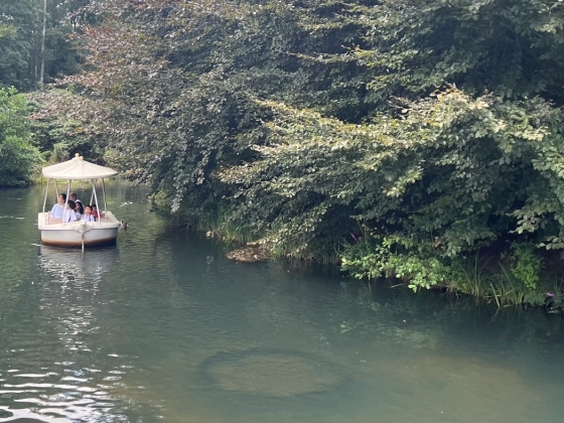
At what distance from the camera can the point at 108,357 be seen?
10.2 meters

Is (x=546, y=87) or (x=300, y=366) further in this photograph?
(x=546, y=87)

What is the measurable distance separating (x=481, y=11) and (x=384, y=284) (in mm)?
6147

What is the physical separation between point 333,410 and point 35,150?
1334 inches

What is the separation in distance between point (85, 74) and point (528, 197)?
48.1 feet

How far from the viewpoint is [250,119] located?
1713cm

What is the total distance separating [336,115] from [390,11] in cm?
317

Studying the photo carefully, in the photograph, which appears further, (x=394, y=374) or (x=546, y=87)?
(x=546, y=87)

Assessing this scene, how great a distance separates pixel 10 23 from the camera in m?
51.1

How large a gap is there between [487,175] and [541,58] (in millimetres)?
2189

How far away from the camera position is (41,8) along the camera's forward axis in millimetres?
54479

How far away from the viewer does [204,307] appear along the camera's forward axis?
13158 millimetres

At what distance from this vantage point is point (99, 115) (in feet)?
67.7

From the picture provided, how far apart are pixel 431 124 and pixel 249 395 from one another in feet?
16.9

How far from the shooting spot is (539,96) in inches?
494

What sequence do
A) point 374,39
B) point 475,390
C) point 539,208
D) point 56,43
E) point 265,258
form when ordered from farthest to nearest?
1. point 56,43
2. point 265,258
3. point 374,39
4. point 539,208
5. point 475,390

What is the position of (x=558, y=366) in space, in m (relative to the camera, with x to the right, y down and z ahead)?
(3.80, 2.11, 10.56)

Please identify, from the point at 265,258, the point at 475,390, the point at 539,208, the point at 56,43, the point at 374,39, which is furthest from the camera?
the point at 56,43

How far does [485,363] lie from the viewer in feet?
34.9

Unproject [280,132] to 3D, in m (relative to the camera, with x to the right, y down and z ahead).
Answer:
(-0.04, -1.66, 14.95)

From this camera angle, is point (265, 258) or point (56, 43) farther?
point (56, 43)

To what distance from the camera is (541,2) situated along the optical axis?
11.1m

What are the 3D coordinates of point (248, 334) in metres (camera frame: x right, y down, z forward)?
(-0.55, 1.94, 11.58)
